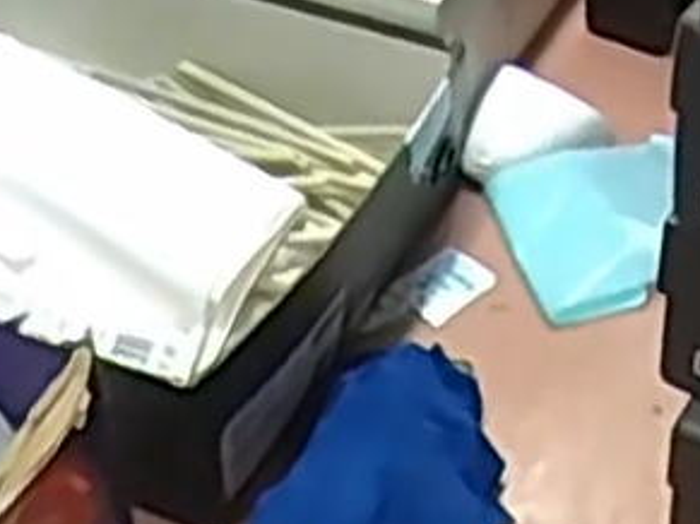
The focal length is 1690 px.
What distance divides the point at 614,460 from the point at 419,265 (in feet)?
0.503

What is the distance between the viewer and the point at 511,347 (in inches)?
31.67

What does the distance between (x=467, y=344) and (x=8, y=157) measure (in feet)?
0.794

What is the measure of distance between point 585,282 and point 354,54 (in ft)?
0.547

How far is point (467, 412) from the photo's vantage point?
2.473 ft

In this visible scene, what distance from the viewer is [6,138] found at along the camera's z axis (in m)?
0.847

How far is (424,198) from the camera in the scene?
0.850 m

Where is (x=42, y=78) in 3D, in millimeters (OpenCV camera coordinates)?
(-152, -92, 863)

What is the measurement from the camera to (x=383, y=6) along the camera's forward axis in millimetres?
833

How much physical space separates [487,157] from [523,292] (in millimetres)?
106

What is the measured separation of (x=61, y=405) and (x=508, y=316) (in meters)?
0.269

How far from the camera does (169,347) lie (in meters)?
0.797

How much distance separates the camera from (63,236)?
2.712 ft

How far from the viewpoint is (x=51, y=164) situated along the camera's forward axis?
84.0 cm

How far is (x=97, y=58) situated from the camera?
930 mm

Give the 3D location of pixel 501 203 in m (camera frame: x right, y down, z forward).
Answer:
(0.078, -0.030, 0.865)

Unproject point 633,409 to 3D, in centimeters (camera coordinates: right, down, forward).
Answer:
(13.4, 7.0, 78.8)

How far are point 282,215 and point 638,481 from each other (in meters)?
0.210
